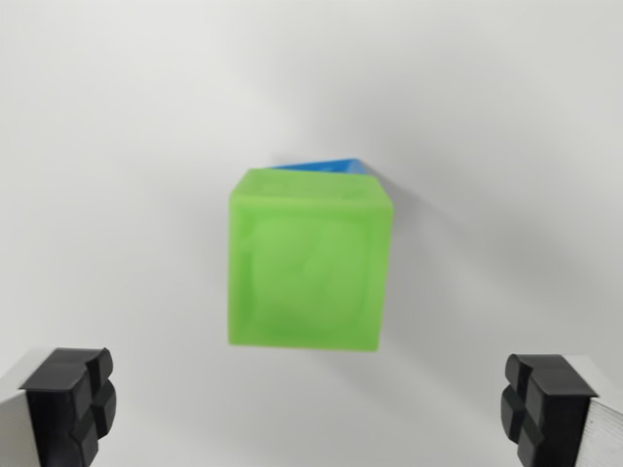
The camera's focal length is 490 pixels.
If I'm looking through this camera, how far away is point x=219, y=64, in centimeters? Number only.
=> 24.9
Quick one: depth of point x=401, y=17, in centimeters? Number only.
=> 24.3
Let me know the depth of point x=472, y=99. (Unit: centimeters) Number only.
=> 25.3
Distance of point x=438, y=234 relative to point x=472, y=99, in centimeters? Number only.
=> 7.3
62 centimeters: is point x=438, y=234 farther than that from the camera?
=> Nope.
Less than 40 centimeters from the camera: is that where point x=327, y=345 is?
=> Yep.
